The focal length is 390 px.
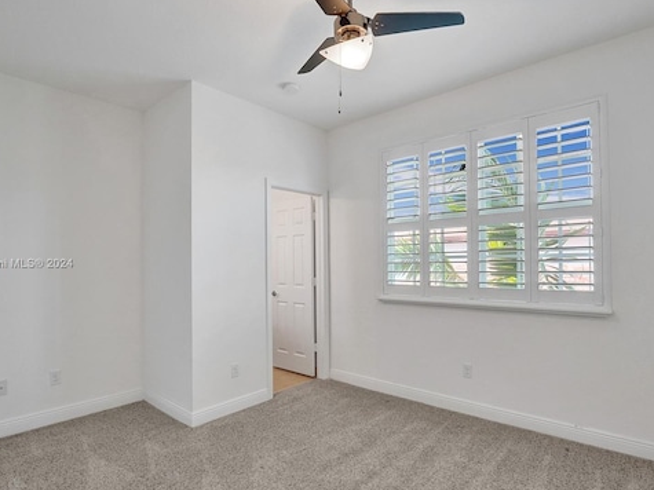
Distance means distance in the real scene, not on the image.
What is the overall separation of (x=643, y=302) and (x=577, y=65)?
66.0 inches

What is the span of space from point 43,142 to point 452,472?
12.7 ft

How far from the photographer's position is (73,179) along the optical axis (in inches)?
134

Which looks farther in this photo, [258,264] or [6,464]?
[258,264]

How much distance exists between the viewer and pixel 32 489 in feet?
7.27

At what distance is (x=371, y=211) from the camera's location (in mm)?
3941

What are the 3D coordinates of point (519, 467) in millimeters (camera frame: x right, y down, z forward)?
(1200, 1385, 2337)

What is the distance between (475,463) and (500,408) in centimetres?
74

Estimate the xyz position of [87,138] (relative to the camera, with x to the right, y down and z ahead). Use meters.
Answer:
(-2.06, -0.91, 3.50)

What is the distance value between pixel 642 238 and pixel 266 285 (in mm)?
2889

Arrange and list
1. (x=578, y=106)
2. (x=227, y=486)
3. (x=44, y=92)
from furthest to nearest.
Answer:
1. (x=44, y=92)
2. (x=578, y=106)
3. (x=227, y=486)

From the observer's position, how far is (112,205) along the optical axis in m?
3.60

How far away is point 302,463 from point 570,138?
9.41 feet

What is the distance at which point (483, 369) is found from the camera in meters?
3.09

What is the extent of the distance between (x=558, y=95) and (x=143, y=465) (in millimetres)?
3785

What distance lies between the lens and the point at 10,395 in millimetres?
2979

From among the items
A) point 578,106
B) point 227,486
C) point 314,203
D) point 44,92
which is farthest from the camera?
point 314,203

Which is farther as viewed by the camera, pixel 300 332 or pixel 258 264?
pixel 300 332

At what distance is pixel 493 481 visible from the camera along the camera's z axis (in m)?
2.20

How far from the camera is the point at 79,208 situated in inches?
135

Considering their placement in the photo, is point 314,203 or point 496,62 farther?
point 314,203

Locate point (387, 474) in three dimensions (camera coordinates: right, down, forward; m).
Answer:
(0.37, 1.39, 2.30)

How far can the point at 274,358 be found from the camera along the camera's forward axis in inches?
189
